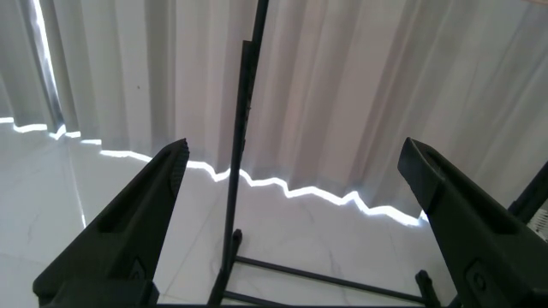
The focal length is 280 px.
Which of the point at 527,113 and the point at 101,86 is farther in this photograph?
the point at 101,86

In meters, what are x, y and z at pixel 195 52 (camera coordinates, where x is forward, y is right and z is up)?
(1.075, -0.295, 0.402)

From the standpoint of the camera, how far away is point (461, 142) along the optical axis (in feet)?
3.470

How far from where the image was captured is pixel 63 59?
1.228 metres

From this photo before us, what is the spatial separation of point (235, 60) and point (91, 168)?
32.12 inches

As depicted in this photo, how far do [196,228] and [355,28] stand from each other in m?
0.937

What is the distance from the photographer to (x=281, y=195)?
1.311 metres

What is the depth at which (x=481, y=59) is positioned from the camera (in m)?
0.915

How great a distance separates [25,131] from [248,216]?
121.9 centimetres

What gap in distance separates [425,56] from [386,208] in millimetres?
693

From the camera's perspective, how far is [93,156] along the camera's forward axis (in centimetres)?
130.7

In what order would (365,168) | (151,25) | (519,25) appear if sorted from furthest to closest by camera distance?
(365,168)
(151,25)
(519,25)

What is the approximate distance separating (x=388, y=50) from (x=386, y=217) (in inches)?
30.09

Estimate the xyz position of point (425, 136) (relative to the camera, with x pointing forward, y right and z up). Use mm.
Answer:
(1106, 608, 80)

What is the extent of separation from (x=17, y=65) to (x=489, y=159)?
2004 millimetres

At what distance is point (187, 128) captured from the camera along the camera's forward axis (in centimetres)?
128.1

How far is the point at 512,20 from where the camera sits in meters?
0.824

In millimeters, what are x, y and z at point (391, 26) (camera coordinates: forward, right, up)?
(913, 394, 431)

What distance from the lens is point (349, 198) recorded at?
1.332 metres

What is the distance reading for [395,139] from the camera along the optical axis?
44.41 inches

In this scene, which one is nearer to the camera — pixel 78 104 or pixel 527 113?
pixel 527 113

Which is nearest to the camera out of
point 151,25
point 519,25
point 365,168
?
point 519,25

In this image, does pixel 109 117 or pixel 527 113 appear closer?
pixel 527 113
